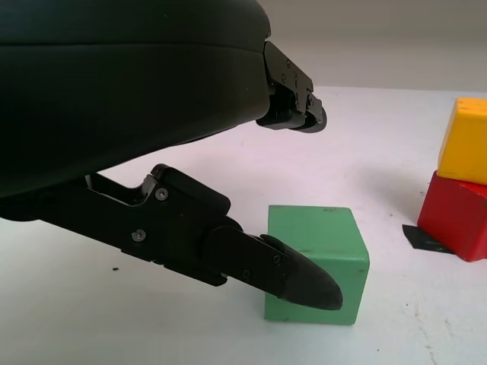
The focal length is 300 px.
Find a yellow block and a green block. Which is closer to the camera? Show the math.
Yellow block: pixel (462, 161), depth ≈ 18.9 cm
Green block: pixel (340, 255), depth ≈ 13.4 cm
Comparison: 13.4 < 18.9
Closer to the camera: green block
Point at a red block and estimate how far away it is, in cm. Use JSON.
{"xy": [453, 212], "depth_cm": 20.1}
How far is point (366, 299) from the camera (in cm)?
17.6
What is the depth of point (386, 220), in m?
0.240
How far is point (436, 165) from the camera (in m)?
0.321
